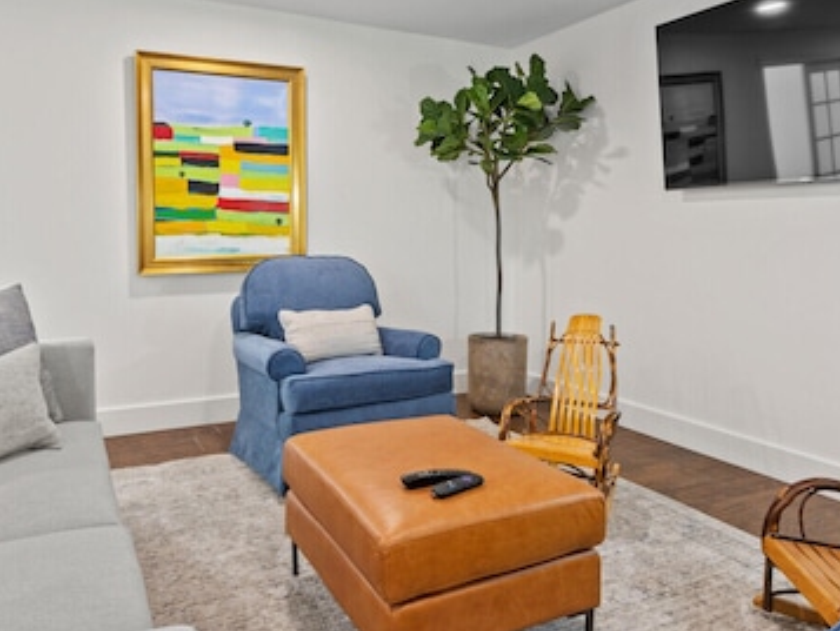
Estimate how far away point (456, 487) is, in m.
1.83
